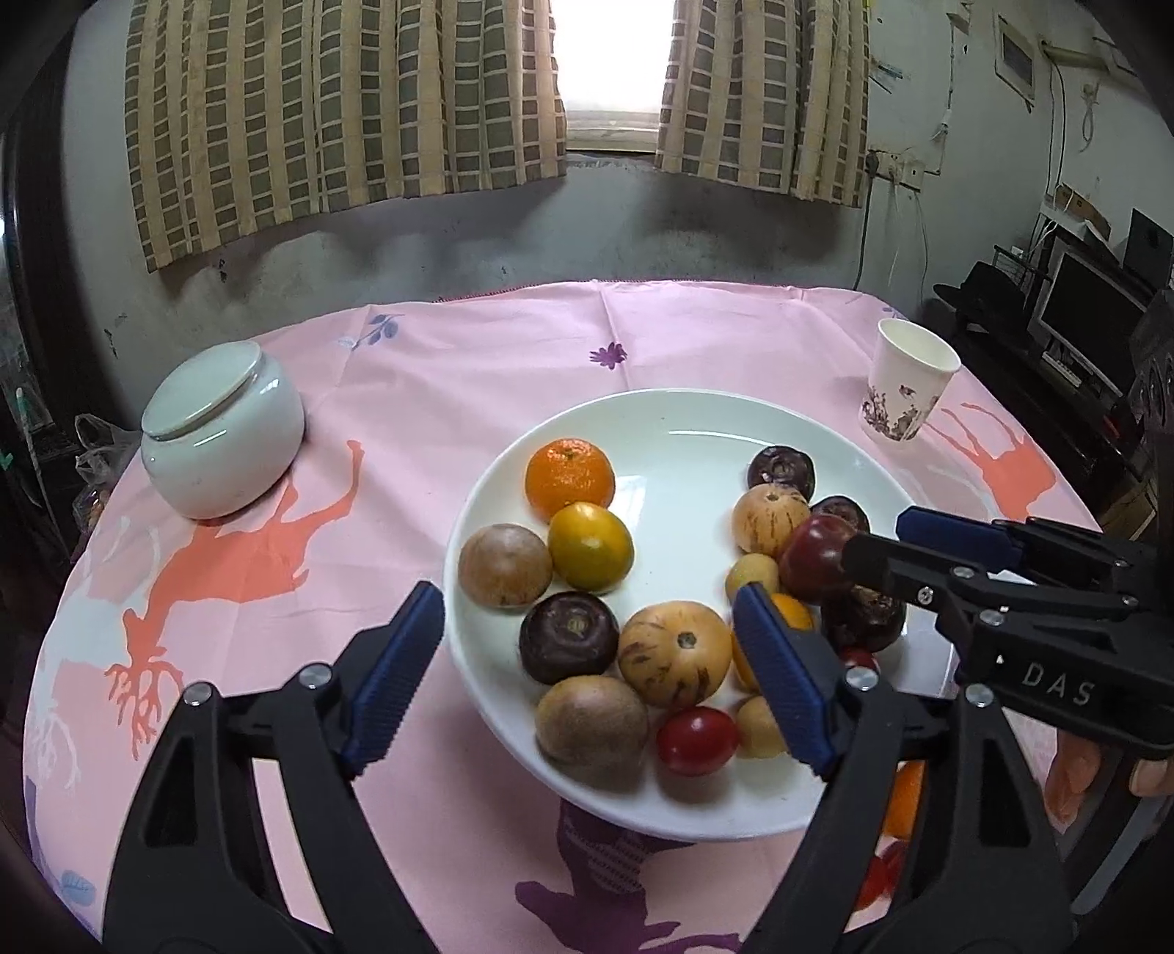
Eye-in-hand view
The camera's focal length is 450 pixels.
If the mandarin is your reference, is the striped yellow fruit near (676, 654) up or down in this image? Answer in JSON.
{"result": "down"}

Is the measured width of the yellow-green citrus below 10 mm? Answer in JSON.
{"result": false}

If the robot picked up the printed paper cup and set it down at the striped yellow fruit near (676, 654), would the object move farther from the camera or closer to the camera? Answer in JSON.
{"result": "closer"}

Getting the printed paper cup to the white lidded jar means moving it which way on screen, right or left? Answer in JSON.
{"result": "left"}

